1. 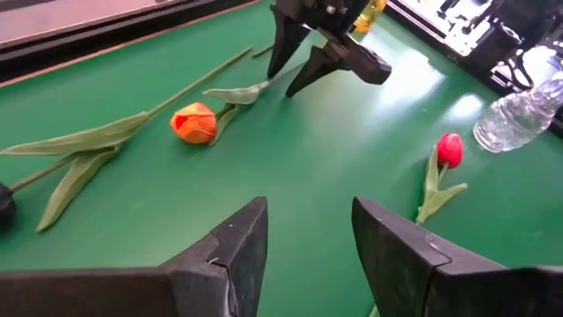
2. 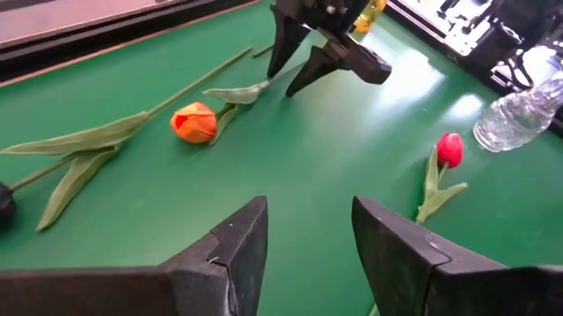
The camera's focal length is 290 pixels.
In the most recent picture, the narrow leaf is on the left.
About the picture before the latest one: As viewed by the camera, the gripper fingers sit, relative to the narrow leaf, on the right.
